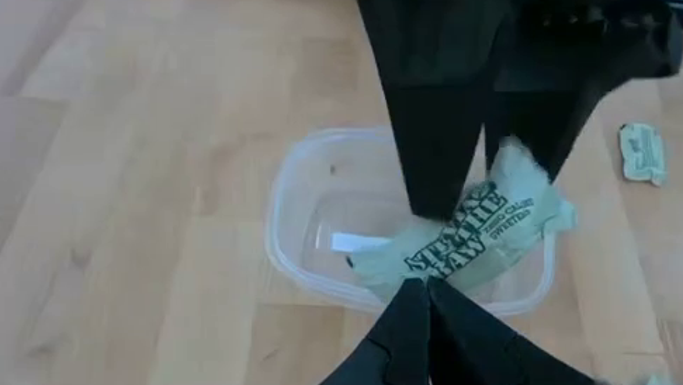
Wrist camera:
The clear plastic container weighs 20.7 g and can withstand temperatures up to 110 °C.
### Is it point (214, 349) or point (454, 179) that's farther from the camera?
point (214, 349)

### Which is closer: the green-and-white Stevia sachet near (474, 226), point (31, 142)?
the green-and-white Stevia sachet near (474, 226)

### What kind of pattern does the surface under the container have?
Wood grain with plank joins

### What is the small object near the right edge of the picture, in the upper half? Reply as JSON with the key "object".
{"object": "small pale green packet"}

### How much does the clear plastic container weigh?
The clear plastic container weighs 20.7 g.

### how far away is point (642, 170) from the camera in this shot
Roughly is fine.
around 31 cm

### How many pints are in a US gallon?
8 pints

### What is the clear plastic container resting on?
A light wooden surface

